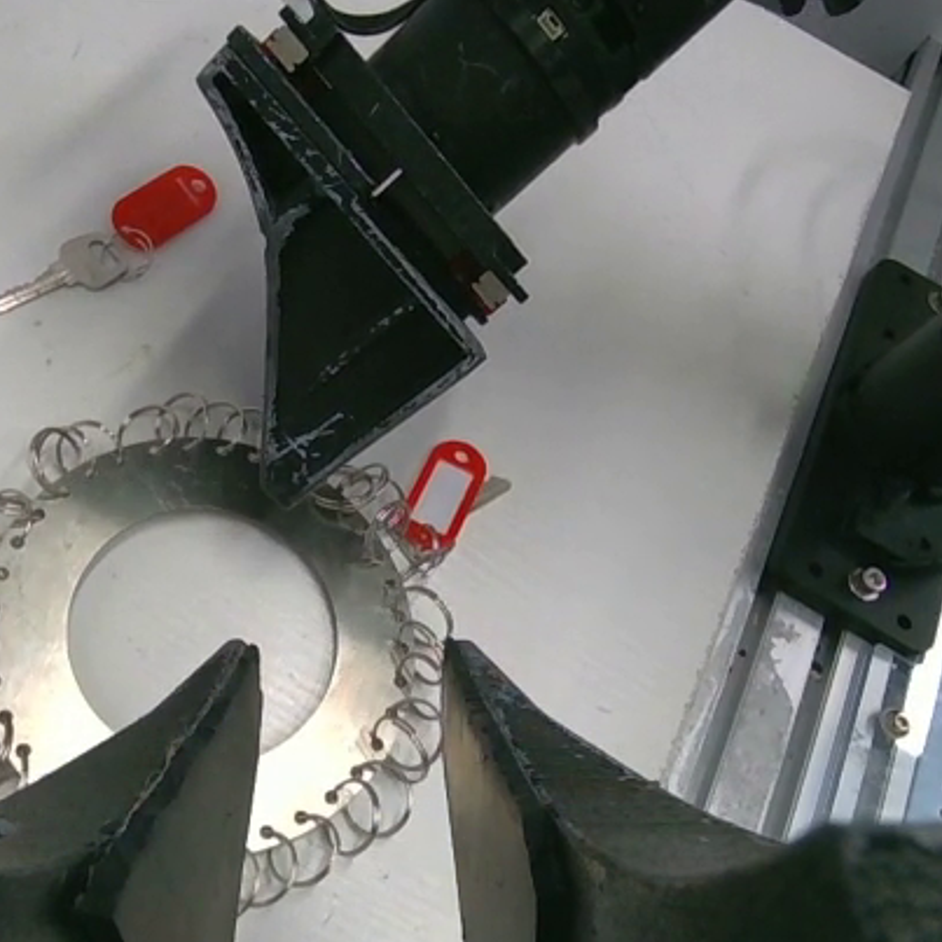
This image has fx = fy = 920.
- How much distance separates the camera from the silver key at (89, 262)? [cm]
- 34.8 centimeters.
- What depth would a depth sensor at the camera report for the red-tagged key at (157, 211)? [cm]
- 35.8 centimeters.
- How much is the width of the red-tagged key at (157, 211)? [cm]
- 2.2 centimeters.
